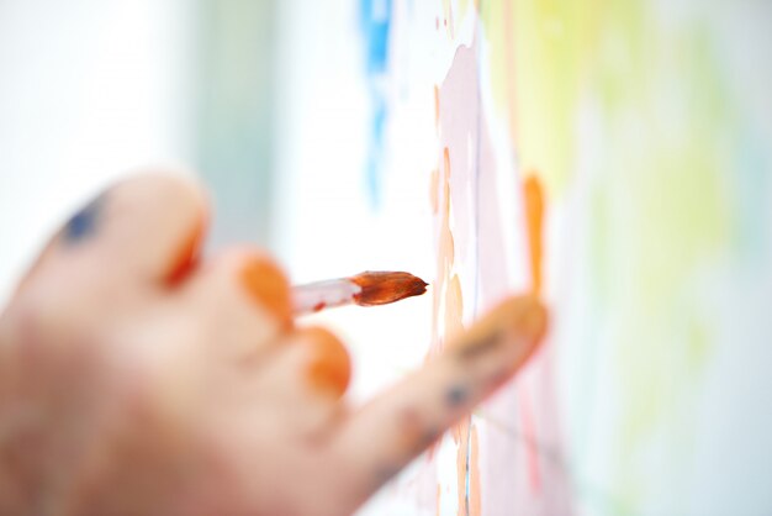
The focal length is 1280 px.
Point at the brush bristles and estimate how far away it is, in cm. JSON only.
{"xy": [386, 288], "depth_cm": 28.6}
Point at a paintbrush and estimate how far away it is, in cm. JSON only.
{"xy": [357, 291], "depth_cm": 27.7}
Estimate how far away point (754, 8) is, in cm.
22.6
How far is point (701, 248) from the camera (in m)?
0.233
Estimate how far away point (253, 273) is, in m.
0.229
